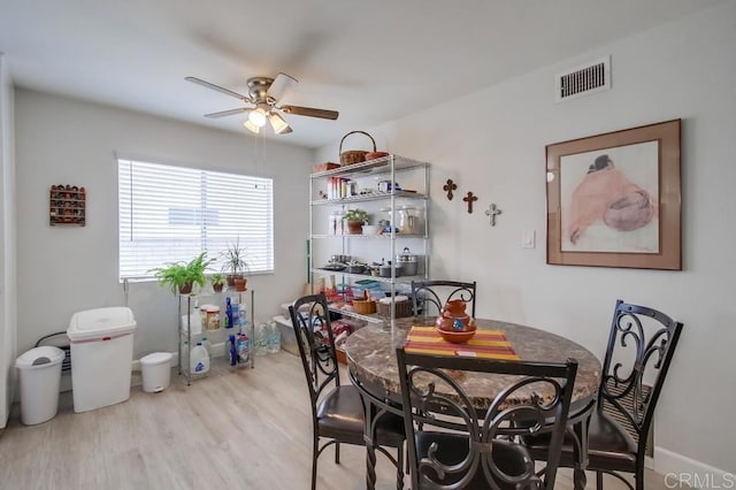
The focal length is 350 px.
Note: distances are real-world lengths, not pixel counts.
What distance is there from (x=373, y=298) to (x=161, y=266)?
2.11 m

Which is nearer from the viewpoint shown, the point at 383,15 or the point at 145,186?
the point at 383,15

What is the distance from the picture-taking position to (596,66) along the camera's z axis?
7.14ft

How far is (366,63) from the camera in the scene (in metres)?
2.37

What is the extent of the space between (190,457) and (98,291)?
1.88m

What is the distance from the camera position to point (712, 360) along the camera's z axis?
5.97ft

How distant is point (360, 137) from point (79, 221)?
274cm

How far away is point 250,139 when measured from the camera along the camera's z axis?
4.07 meters

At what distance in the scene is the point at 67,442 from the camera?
2.27 metres

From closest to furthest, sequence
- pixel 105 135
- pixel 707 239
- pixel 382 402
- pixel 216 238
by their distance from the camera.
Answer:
pixel 382 402 → pixel 707 239 → pixel 105 135 → pixel 216 238

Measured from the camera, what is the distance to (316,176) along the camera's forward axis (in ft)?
12.1

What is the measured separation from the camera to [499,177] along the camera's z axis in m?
2.70

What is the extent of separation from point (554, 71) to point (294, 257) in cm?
335

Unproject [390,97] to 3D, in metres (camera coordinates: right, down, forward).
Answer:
(0.19, -1.24, 2.94)

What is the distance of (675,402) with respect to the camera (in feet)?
6.35

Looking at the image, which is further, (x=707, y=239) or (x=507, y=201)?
(x=507, y=201)

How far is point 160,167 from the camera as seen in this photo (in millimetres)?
3457

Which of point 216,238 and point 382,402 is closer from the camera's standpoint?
point 382,402

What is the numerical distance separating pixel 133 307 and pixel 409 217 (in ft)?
8.91

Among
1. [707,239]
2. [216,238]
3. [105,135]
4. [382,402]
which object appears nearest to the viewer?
[382,402]

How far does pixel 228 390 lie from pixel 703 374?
3258 mm

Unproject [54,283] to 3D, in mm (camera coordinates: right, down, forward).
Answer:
(-2616, 322, 2926)

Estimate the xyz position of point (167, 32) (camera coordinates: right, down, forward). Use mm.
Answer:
(-1149, -1215, 2008)
